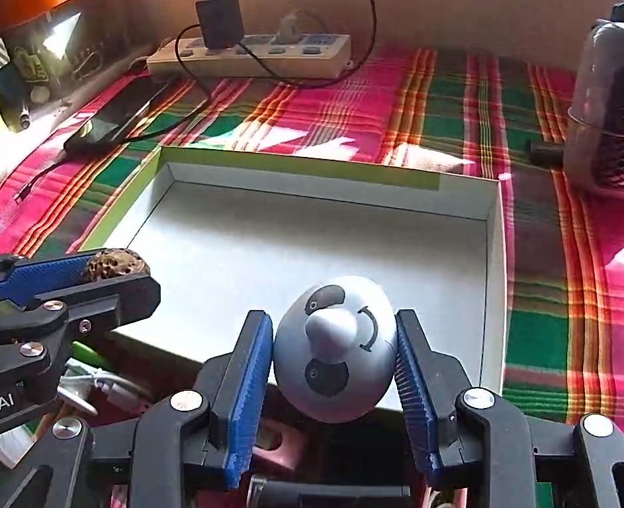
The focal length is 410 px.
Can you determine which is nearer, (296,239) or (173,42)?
(296,239)

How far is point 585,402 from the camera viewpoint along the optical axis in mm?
166

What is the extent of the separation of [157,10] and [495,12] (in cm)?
50.4

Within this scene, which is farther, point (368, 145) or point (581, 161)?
point (368, 145)

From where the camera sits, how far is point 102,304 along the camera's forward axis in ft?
0.426

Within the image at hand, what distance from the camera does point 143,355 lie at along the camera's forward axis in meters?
0.200

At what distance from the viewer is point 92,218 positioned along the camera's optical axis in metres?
0.300

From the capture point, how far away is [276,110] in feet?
1.210

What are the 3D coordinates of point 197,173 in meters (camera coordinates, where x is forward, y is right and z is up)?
(0.296, -0.087, 0.060)

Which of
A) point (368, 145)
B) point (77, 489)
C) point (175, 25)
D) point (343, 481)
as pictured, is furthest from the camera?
point (175, 25)

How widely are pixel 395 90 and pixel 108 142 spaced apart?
0.948 ft

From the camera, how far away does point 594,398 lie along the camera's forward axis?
0.166 metres

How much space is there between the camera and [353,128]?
1.113 feet

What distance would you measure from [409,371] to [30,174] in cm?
43.2

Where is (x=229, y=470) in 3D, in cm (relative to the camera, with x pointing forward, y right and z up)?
(7.0, -1.6, -4.2)

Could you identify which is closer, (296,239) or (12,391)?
(12,391)

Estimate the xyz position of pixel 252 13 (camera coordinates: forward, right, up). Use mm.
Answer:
(494, -86, 333)

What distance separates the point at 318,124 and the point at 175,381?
9.62 inches

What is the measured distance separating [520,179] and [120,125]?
371mm

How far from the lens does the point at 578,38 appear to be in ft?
1.173

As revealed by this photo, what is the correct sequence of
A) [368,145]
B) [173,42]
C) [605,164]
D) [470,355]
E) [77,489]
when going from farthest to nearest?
[173,42]
[368,145]
[605,164]
[470,355]
[77,489]

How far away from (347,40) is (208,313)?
34.5 centimetres

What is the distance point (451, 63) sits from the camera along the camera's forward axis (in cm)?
41.5
